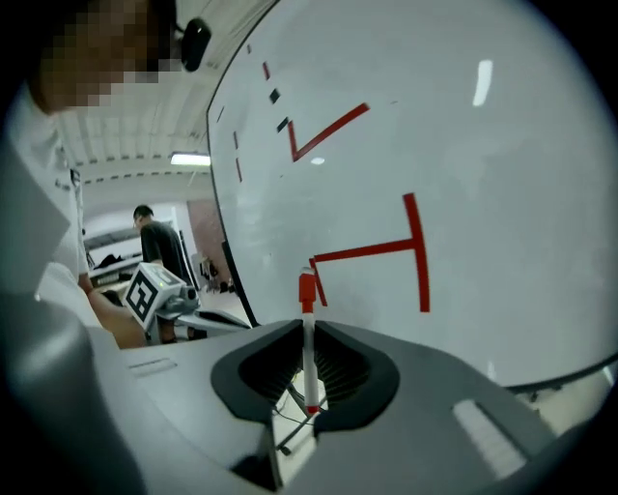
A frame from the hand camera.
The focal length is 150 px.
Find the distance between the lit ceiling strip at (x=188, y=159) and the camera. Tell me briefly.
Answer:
Its depth is about 1333 millimetres.
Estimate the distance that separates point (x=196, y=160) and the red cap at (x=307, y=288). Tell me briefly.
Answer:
Approximately 2262 millimetres.
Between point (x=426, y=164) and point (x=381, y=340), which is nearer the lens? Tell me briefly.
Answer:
Point (x=381, y=340) sits closer.
